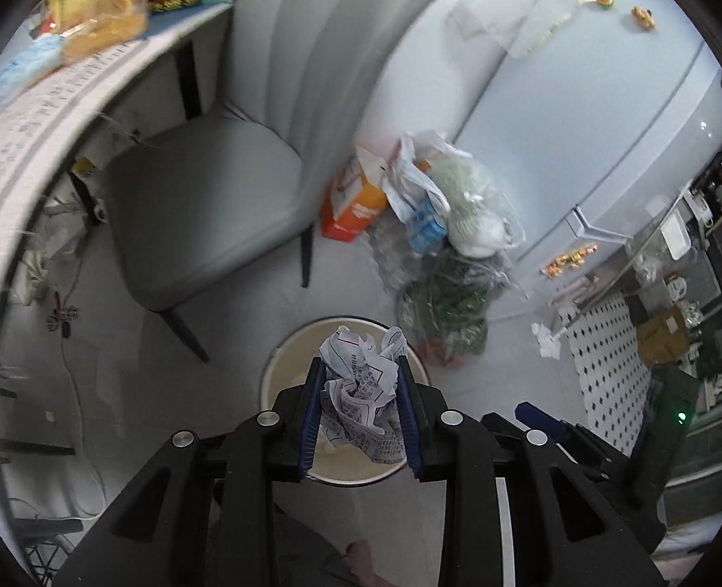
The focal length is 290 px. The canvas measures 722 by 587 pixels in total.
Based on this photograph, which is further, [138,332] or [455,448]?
[138,332]

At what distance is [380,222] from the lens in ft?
3.124

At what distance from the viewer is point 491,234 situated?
0.633 meters

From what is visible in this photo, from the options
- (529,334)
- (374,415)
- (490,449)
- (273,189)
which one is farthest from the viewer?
(529,334)

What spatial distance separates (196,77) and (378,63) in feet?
1.645

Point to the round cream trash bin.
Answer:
(284, 368)

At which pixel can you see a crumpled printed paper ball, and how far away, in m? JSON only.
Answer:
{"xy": [361, 391], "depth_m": 0.114}

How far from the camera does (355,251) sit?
1008mm

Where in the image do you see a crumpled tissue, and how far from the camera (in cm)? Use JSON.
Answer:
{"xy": [549, 342], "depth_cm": 110.7}

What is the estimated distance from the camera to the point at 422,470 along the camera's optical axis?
6.3cm

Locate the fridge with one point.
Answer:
(591, 111)

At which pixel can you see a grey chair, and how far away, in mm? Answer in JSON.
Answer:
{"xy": [195, 214], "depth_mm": 403}

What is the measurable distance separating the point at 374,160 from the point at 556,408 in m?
1.245

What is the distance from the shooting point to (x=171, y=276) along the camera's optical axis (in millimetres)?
352

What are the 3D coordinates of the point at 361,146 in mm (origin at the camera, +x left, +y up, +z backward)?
(-3, 488, -867)

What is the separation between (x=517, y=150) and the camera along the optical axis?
0.623 metres

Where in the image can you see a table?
(41,134)

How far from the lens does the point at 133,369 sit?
0.619m

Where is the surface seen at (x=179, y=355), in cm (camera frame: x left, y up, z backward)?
(51.7, -17.7, -68.8)

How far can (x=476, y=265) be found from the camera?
67.2 cm

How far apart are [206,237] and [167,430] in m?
0.581

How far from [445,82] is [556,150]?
15.50 inches

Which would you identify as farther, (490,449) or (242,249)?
(242,249)
